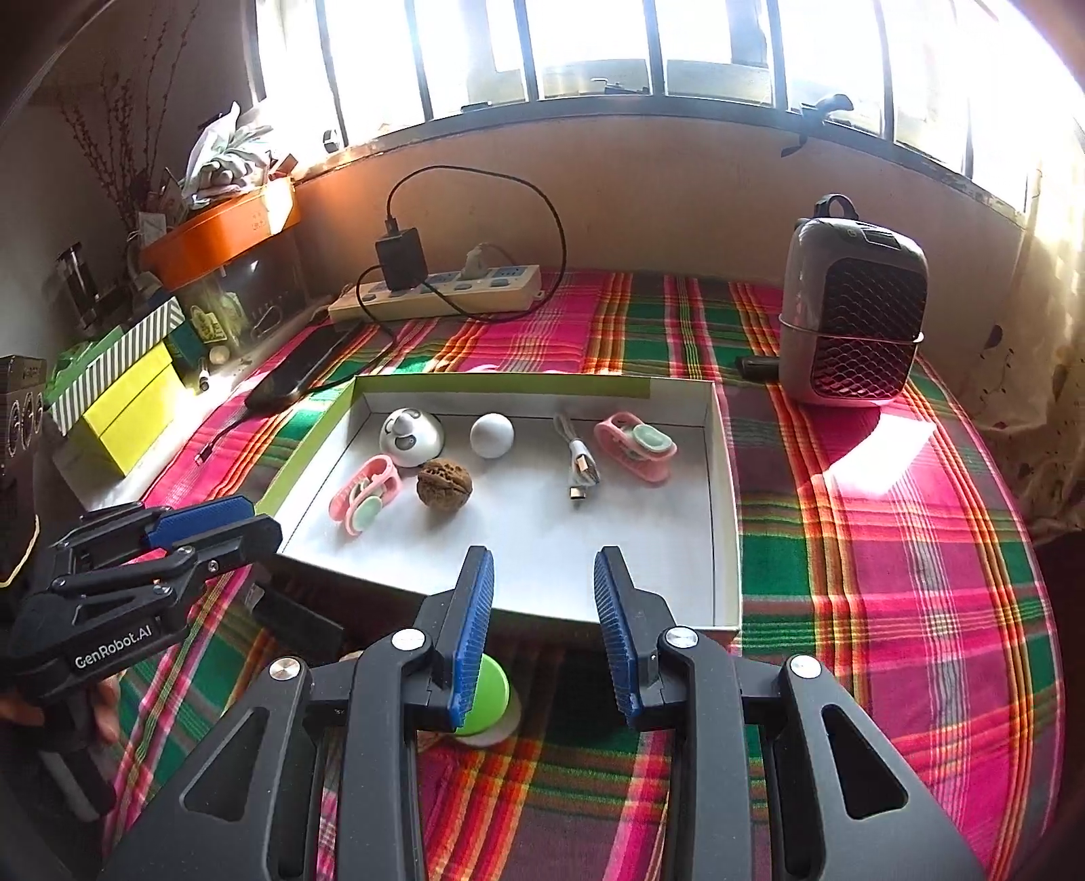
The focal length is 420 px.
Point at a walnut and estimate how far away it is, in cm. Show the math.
Location: (443, 481)
Opposite edges: (419, 469), (467, 501)
Span in the image = √((467 − 419)² + (501 − 469)²) = 58 px
Physical span ≈ 3.0 cm
Distance from the camera = focal length × physical span ÷ span in the image = 420 × 3.0 ÷ 58 = 21.7 cm
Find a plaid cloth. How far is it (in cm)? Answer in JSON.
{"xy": [875, 467], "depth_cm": 20.6}
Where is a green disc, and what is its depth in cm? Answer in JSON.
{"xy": [489, 690], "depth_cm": 12.6}
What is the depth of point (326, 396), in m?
0.34
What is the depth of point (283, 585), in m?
0.20
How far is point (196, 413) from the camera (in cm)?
37.2
